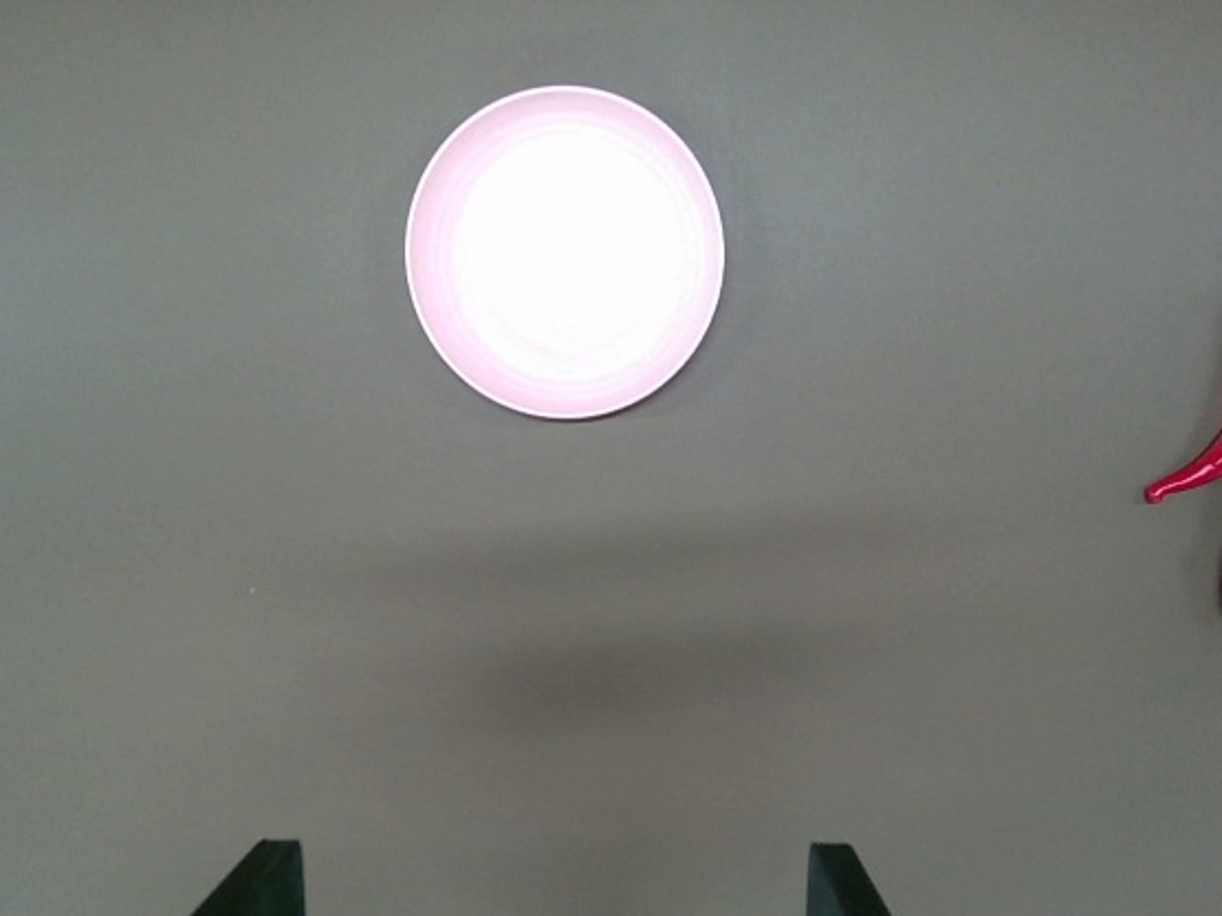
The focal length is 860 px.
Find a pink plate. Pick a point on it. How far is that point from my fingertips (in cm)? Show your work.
Where the fingertips would meet: pixel (558, 860), depth ~ 16.4 cm
Pink plate: pixel (564, 241), depth ~ 53.6 cm
Ahead = object depth - fingertip depth = 53.6 - 16.4 = 37.2 cm
Right of the fingertips ~ -2.0 cm
Down from the fingertips ~ -24.9 cm
Total distance = sqrt(ahead**2 + right**2 + down**2) = sqrt(37.2**2 + (-2.0)**2 + (-24.9)**2) = 44.8 cm
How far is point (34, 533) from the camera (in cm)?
59.5
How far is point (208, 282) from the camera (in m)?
0.556
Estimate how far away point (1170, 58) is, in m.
0.512
